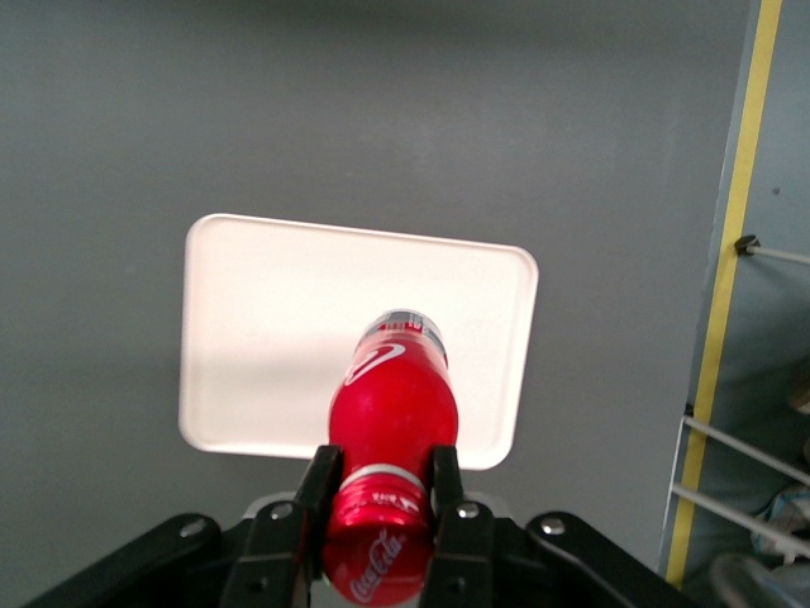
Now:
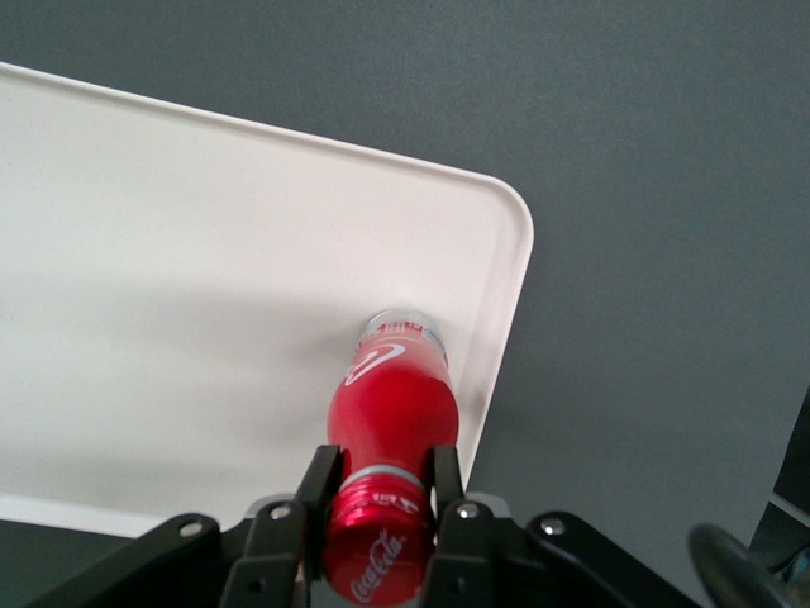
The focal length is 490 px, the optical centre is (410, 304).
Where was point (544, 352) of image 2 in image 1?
[545, 336]
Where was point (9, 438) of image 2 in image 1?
[269, 411]
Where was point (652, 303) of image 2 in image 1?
[599, 303]
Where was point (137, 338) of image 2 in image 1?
[334, 350]
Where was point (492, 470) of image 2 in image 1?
[525, 404]
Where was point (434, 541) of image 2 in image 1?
moved
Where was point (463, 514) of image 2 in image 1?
on the gripper
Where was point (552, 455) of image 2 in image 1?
[556, 392]
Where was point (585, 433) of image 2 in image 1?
[573, 379]
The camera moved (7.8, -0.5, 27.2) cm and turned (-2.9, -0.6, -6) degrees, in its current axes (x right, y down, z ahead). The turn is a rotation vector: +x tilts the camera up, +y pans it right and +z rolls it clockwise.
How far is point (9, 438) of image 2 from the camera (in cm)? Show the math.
Match in image 1: (269, 411)
Lens distortion: small
Corrected for the turn = (269, 411) rotated by (2.9, 0.6, 6) degrees = (267, 370)
Disparity in x = 267 - 9 = 258 px
Pixels from centre = 267 - 410 = -143 px
Depth = (focal length × move right - pixels from centre × move ahead) / disparity = (490 × 7.8 - (-143) × 27.2) / 258 = (3822 - (-3889.6)) / 258 = 7711.6 / 258 = 29.9 cm
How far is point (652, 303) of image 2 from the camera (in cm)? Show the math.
Match in image 1: (599, 303)
Lens distortion: small
Corrected for the turn = (599, 303) rotated by (2.9, 0.6, 6) degrees = (605, 298)
Disparity in x = 605 - 652 = -47 px
Pixels from centre = 605 - 410 = 195 px
Depth = (focal length × move right - pixels from centre × move ahead) / disparity = (490 × 7.8 - 195 × 27.2) / (-47) = (3822 - 5304) / (-47) = -1482 / (-47) = 31.5 cm
